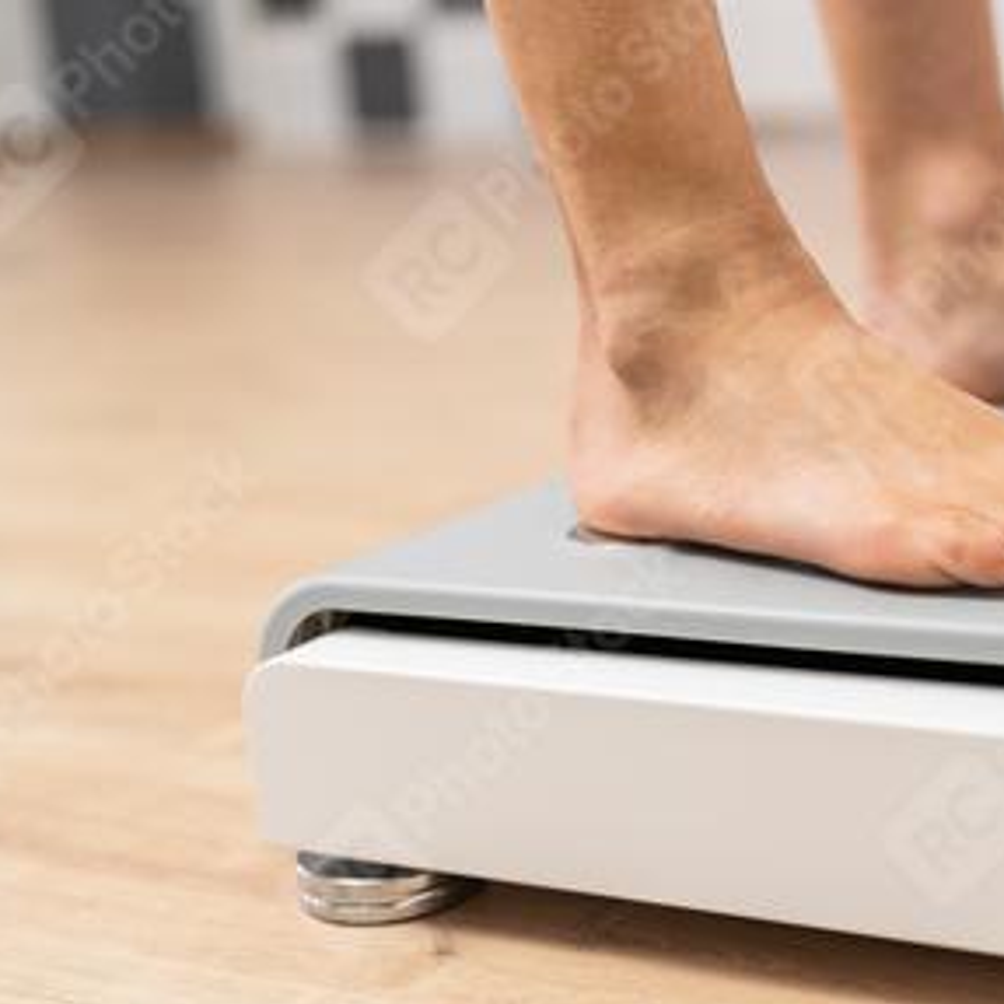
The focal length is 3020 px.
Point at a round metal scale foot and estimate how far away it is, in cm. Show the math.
Location: (372, 890)
Endpoints: (299, 886), (470, 893)
Size in pixels = √((470 − 299)² + (893 − 886)²) = 171 px
Physical size ≈ 5.7 cm
Distance from the camera = focal length × physical size ÷ size in pixels = 3020 × 5.7 ÷ 171 = 100.7 cm
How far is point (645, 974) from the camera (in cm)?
97.2
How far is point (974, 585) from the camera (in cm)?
96.1
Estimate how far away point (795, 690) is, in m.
0.930
